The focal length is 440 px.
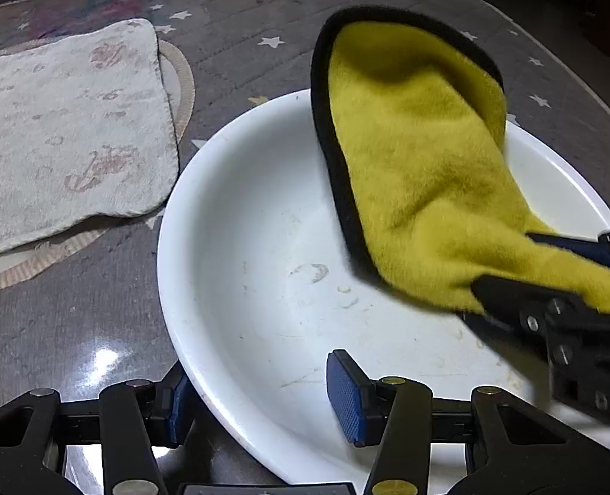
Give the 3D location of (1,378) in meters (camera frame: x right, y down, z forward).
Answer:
(-0.126, 0.055, 0.146)

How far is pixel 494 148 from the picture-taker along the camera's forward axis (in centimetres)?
19.9

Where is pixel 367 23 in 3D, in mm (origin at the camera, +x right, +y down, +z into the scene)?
(32, -108, 193)

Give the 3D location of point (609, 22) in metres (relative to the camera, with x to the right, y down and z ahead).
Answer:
(2.526, -1.822, 2.599)

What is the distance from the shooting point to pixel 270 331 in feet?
0.553

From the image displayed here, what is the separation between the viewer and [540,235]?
193mm

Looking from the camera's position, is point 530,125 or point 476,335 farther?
point 530,125

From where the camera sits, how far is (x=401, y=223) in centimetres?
18.9

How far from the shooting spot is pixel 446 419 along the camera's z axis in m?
0.091

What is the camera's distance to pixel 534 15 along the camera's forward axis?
2.872m

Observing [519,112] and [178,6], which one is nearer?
[519,112]

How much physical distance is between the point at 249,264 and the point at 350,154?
0.224 feet

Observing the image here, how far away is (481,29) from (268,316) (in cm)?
47.0

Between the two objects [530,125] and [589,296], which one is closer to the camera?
[589,296]

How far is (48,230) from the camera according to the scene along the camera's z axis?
0.195 m

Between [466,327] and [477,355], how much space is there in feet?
0.046

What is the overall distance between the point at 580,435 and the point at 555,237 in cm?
14.1

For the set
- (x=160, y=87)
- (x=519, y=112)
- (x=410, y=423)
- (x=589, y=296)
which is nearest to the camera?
(x=410, y=423)

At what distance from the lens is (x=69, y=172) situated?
230 millimetres

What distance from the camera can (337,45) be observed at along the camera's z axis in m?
0.202

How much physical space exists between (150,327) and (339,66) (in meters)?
0.152

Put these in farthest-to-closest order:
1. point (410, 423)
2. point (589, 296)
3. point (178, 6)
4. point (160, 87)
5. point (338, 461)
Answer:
point (178, 6) > point (160, 87) > point (589, 296) > point (338, 461) > point (410, 423)

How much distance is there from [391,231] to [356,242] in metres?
0.017
